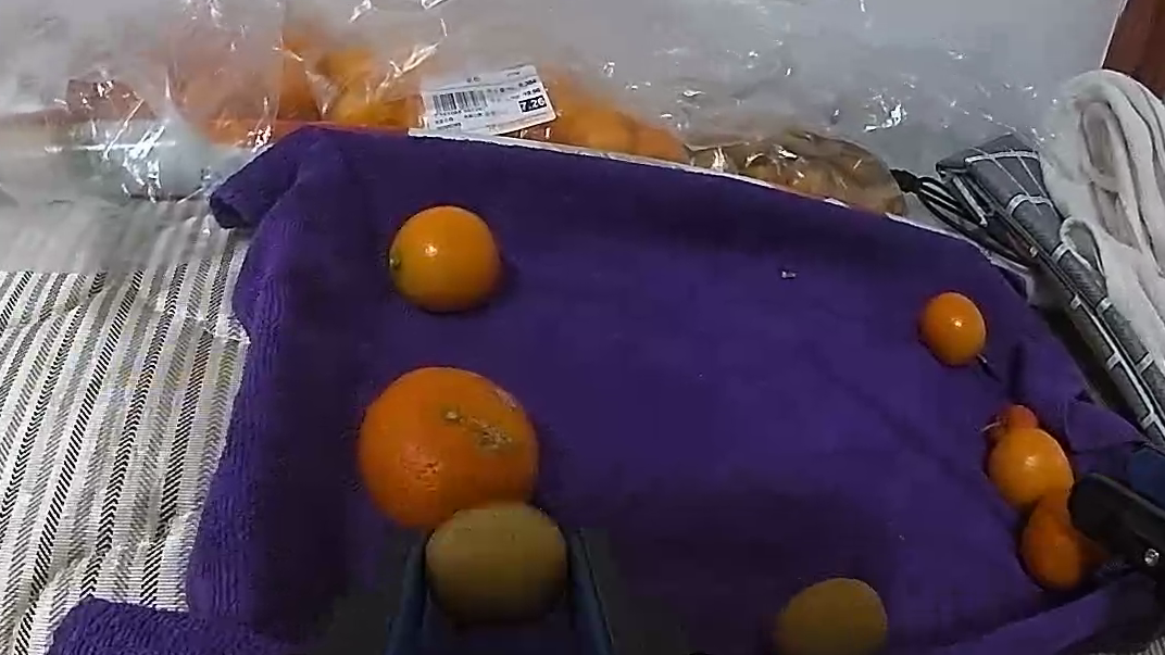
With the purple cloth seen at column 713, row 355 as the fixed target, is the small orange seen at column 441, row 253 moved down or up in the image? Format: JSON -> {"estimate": "down"}
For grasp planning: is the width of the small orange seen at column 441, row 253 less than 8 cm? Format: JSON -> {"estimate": true}
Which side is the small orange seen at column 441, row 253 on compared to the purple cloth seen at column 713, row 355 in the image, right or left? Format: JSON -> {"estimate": "left"}
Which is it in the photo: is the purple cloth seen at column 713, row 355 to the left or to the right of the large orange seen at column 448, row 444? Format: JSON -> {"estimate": "right"}
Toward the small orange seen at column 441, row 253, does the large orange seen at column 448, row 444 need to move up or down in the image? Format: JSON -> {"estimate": "up"}
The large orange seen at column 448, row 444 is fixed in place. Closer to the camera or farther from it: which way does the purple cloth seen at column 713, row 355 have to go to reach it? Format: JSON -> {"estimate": "closer"}
